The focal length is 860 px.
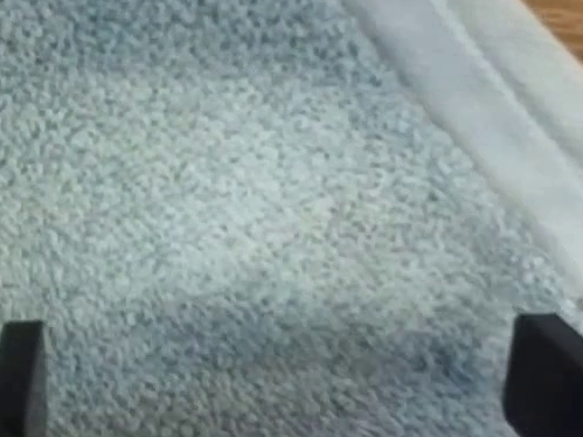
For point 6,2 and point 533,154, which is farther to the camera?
point 533,154

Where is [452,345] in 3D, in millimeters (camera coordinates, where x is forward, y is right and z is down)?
(210, 37, 30)

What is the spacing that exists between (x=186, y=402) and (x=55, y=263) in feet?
0.151

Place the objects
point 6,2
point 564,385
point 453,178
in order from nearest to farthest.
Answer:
1. point 564,385
2. point 6,2
3. point 453,178

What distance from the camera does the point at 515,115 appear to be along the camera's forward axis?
20.2 cm

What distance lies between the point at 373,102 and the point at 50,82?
0.071 m

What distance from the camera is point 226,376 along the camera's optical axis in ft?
0.667

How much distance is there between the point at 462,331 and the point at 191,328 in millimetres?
63

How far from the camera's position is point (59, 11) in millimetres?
181

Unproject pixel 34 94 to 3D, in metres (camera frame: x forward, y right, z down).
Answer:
(0.186, -0.057, -0.028)

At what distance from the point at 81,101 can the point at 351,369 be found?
0.089 meters

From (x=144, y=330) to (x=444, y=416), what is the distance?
2.95 inches

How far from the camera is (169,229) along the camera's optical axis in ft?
0.640

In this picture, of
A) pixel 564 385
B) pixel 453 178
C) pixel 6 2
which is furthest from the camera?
pixel 453 178

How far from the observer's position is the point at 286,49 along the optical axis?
0.628 ft

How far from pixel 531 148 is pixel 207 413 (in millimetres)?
95

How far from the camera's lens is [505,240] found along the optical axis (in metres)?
0.206

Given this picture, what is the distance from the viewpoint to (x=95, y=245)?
7.62 inches

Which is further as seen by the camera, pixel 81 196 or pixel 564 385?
pixel 81 196

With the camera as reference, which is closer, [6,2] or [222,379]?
[6,2]

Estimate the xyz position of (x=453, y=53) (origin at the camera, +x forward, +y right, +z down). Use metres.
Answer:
(0.197, 0.034, -0.036)

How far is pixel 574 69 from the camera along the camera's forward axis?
203 millimetres

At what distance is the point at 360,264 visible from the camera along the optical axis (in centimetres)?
20.3
